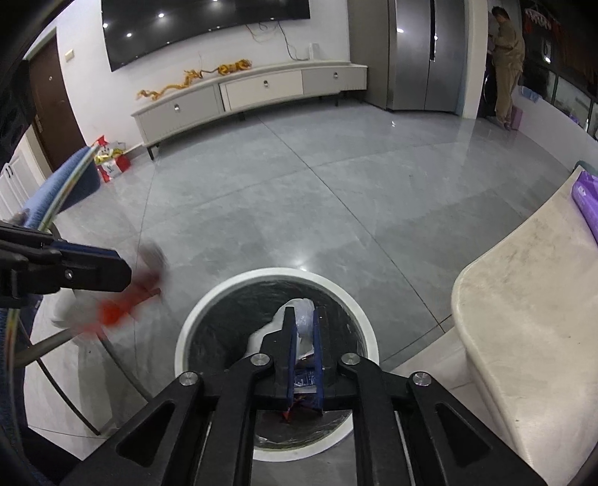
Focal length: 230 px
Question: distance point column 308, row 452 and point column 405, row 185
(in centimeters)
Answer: 92.9

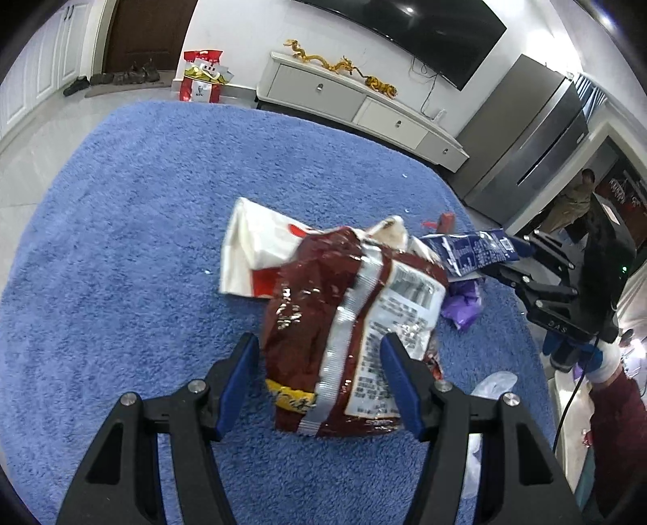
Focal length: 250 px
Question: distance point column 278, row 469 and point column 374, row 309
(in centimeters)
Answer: 9.8

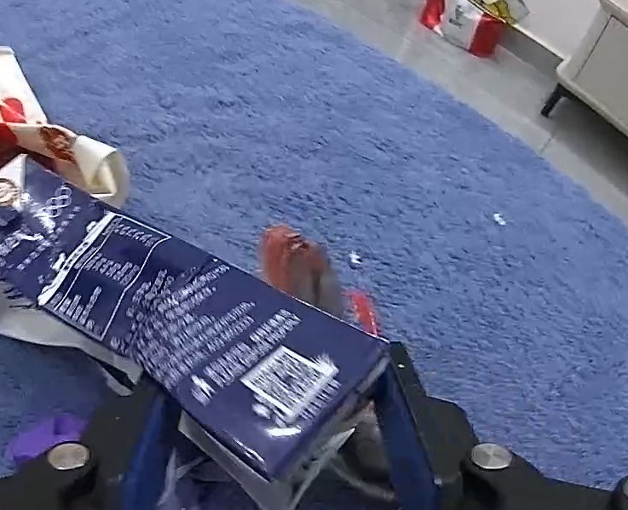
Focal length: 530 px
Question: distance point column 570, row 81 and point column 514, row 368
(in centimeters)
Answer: 136.5

